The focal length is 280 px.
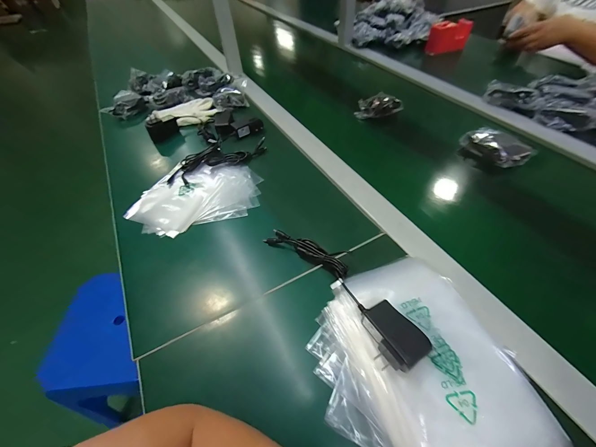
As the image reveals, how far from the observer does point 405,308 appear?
36.1cm

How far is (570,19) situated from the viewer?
79.9 cm

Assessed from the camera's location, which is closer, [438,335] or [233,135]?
[438,335]

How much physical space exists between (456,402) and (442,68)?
1099mm

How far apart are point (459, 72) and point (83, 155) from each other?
1315mm

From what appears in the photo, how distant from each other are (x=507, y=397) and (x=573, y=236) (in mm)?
328

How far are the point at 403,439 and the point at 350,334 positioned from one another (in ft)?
0.37

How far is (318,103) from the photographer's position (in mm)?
1189

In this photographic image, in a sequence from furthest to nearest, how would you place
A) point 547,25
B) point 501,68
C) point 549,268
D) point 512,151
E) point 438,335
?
point 501,68, point 547,25, point 512,151, point 549,268, point 438,335

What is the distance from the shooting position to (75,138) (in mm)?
822

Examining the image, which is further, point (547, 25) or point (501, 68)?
point (501, 68)

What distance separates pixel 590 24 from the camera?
79.4 centimetres

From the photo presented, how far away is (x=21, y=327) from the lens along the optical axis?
4.317 feet

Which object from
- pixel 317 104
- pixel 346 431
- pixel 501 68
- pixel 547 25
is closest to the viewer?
pixel 346 431

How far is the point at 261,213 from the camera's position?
64.7 cm

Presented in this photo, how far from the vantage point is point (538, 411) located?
0.913 ft

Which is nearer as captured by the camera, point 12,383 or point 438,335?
point 438,335

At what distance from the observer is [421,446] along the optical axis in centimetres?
26.5

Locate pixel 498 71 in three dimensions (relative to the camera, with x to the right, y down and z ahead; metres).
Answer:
(0.687, -0.523, 0.956)

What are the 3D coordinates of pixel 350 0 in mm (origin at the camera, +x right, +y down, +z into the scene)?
(181, -765, 958)

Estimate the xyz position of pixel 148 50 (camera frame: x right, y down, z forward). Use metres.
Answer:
(-0.429, -0.496, 0.801)

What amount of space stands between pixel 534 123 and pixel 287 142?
58.4 cm

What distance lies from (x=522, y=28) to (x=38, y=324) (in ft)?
7.22
